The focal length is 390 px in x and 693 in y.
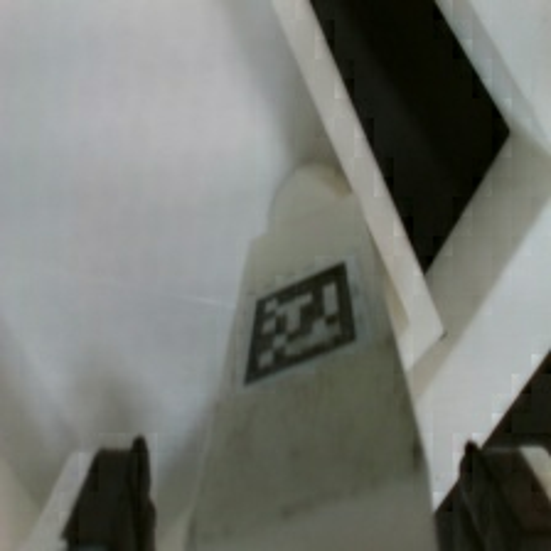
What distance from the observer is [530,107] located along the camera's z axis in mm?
100

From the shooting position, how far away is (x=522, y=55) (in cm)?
9.6

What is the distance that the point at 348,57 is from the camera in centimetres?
12.2

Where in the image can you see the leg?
(321, 370)

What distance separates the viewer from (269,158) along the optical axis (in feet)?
0.428

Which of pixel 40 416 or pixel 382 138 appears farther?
pixel 40 416

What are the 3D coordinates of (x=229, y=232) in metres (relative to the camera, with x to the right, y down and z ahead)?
(-0.017, -0.008, 0.137)

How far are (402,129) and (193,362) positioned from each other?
8.9cm

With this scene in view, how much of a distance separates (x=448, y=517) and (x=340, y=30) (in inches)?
4.61

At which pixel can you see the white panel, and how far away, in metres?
(124, 198), 0.137 metres

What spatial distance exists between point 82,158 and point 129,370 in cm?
4.8

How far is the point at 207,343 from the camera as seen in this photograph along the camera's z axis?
0.482 ft

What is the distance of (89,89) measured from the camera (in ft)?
0.425

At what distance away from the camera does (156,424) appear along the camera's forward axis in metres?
0.156

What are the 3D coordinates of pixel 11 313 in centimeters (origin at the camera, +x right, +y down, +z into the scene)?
(-10.3, 0.9, 15.0)

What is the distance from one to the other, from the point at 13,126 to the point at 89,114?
2.8 centimetres

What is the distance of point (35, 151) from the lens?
0.135 meters

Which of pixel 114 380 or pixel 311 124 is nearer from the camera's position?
pixel 311 124

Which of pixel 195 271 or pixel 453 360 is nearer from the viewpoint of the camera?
pixel 453 360
